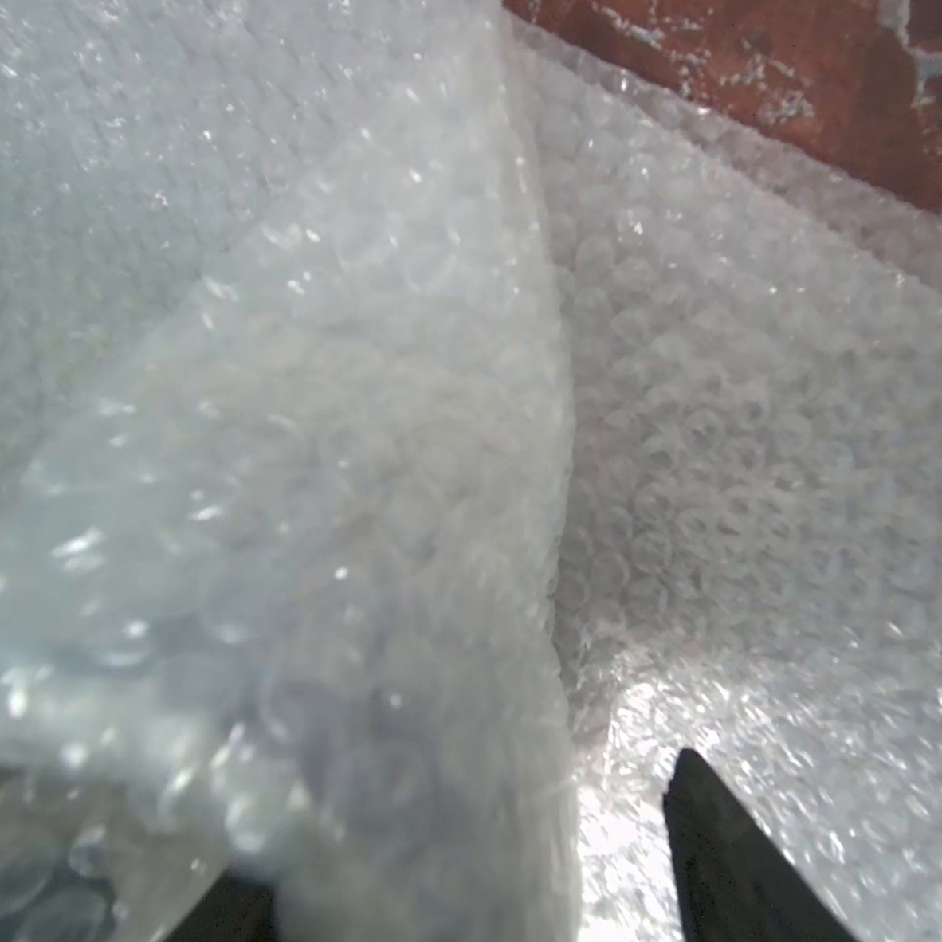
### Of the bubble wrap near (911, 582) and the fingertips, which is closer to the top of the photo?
The bubble wrap near (911, 582) is closer to the top edge than the fingertips.

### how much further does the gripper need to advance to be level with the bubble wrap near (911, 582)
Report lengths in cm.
Still 3.9 centimeters.

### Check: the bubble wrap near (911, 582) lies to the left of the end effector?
no

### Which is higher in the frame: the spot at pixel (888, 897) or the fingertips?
The fingertips are higher in the frame.

